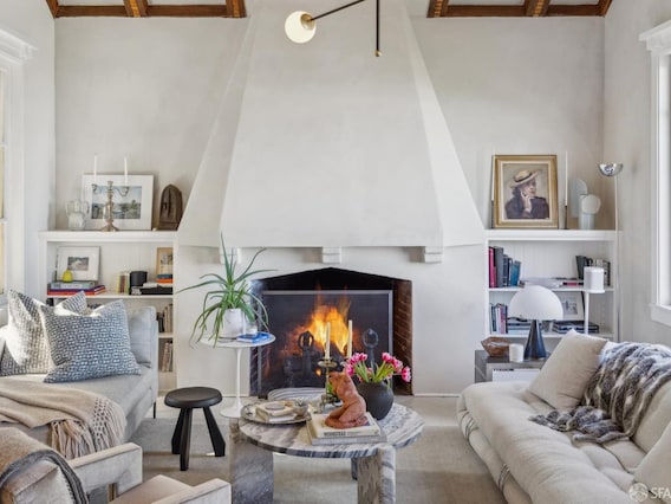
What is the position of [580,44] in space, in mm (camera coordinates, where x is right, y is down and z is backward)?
(1964, -1661, -5631)

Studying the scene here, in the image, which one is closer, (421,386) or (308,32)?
(308,32)

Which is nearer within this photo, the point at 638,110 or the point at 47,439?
the point at 47,439

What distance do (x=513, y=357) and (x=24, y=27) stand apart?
4110 mm

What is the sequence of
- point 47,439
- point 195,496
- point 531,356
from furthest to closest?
point 531,356, point 47,439, point 195,496

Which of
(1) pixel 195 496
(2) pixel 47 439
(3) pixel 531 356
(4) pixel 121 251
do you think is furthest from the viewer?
(4) pixel 121 251

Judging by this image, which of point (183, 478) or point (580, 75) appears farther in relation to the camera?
point (580, 75)

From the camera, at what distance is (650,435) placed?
3025 mm

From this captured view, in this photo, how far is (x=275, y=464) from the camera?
3.89 metres

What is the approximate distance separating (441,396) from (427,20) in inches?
117

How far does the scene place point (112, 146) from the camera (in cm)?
561

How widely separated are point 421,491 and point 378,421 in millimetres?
509

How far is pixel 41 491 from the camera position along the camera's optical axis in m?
1.85

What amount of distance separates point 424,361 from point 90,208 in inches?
113

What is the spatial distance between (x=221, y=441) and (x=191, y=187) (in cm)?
232

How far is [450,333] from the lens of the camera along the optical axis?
5287mm

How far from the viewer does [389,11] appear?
17.2ft

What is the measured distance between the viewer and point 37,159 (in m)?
5.26

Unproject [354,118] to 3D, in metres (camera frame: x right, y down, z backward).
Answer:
(0.14, -0.97, -5.09)

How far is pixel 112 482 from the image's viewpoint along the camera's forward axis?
2.58m

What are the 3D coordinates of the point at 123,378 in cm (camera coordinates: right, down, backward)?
(-123, 73, -406)

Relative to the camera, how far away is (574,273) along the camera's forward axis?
5650 mm

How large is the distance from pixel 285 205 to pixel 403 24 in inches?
63.9
